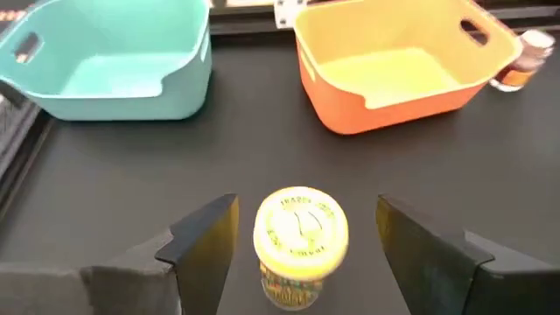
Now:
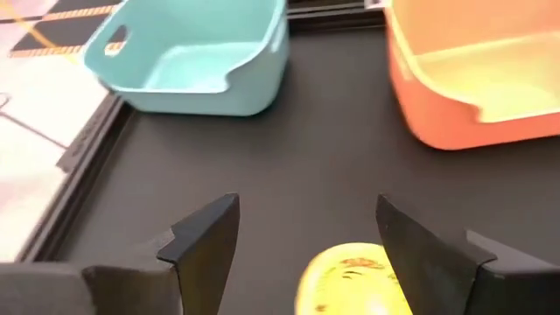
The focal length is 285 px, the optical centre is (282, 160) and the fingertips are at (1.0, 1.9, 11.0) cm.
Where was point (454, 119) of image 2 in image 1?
[350, 107]
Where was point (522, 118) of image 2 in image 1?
[394, 104]
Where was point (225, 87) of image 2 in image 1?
[160, 90]
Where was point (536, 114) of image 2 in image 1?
[402, 101]
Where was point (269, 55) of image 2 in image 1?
[198, 63]
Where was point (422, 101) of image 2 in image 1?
[326, 96]
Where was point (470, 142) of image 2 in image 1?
[364, 126]
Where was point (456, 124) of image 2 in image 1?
[352, 112]
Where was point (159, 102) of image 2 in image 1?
[83, 109]
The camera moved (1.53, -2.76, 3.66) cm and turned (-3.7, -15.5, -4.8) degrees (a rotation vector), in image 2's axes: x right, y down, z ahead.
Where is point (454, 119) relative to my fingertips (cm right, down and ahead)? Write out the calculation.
In image 1: (350, 107)
Lens distortion: small
With the camera's turn undone = (350, 107) rotated by (3.7, 15.5, 4.8) degrees = (447, 91)
Shift in y = 91 − 119 = -28 px
Pixels from centre = 91 − 160 = -69 px
Depth = (focal length × move down − pixels from centre × move ahead) ÷ shift = (285 × (-2.76) − (-69) × 3.66) ÷ (-28) = (-786.6 − (-252.54)) ÷ (-28) = -534.06 ÷ (-28) = 19.1 cm
Right of the camera ≈ 11.7 cm
Down from the camera ≈ -2.8 cm
Offset = (right, down, depth) − fingertips = (11.7, -2.8, 19.1) − (1.0, 1.9, 11.0) = (10.7, -4.7, 8.1) cm
Would the fingertips close on that exact spot? no
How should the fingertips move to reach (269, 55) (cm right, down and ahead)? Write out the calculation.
In image 1: (198, 63)
Lens distortion: small
With the camera's turn undone = (198, 63) rotated by (3.7, 15.5, 4.8) degrees = (285, 43)
Shift in x = 285 − 269 = 16 px
Pixels from centre = 285 − 282 = 3 px
Depth = (focal length × move right − pixels from centre × move ahead) ÷ shift = (285 × 1.53 − 3 × 3.66) ÷ 16 = (436.05 − 10.98) ÷ 16 = 425.07 ÷ 16 = 26.6 cm
Right of the camera = (x − centre x) × depth ÷ focal length = (269 − 282) × 26.6 ÷ 285 = -1.2 cm
Down from the camera = (y − centre y) × depth ÷ focal length = (55 − 160) × 26.6 ÷ 285 = -9.8 cm
Offset = (right, down, depth) − fingertips = (-1.2, -9.8, 26.6) − (1.0, 1.9, 11.0) = (-2.2, -11.7, 15.6) cm
Would the fingertips close on that exact spot? no
